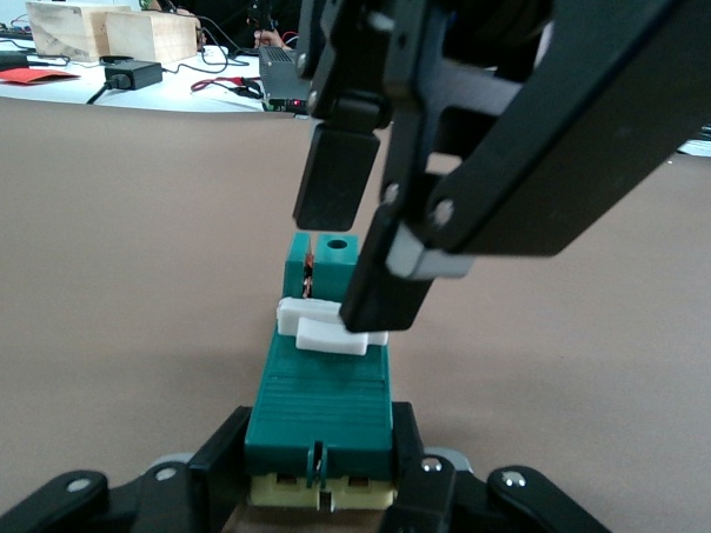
What would it take, sideways and vertically, for the arm to point at the block near [325, 393]? Round it.
Answer: 0 cm right / 2 cm up.
